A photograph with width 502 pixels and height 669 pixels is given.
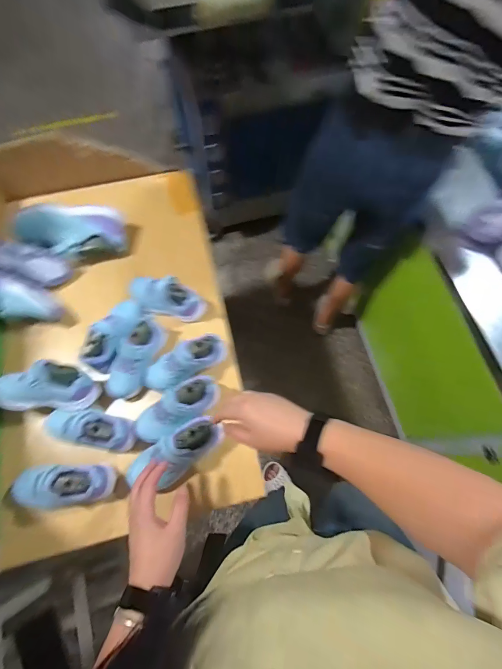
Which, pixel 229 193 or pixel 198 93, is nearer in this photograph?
pixel 198 93

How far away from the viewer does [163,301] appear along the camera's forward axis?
64.2cm

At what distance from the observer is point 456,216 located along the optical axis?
997 millimetres

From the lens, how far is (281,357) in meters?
1.390

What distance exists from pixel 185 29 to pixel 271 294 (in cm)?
91.2

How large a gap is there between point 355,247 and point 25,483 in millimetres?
1074

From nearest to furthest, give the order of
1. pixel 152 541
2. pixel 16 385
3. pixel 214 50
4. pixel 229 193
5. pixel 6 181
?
pixel 152 541 → pixel 16 385 → pixel 6 181 → pixel 214 50 → pixel 229 193

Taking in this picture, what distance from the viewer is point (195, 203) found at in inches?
30.02

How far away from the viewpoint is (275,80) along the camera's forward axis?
108.2 cm

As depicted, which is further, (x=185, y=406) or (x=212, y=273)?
(x=212, y=273)

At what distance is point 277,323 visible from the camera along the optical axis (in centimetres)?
141.6

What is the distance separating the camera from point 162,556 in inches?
15.58

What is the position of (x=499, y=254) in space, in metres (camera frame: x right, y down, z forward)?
(0.636, -0.205, 0.813)

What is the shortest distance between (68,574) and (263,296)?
3.667 feet

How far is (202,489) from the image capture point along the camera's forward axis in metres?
0.576

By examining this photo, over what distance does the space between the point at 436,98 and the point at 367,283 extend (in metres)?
0.784

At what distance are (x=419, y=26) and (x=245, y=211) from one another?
1110 mm

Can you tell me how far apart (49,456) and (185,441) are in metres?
0.297

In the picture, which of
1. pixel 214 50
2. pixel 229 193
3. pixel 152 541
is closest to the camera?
pixel 152 541

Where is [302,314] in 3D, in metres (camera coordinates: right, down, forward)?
(0.231, -0.091, 1.409)

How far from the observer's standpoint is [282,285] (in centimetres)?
142.0

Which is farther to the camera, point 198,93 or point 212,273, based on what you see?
point 198,93

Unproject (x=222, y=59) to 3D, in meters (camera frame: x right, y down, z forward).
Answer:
(-0.092, -0.892, 1.027)
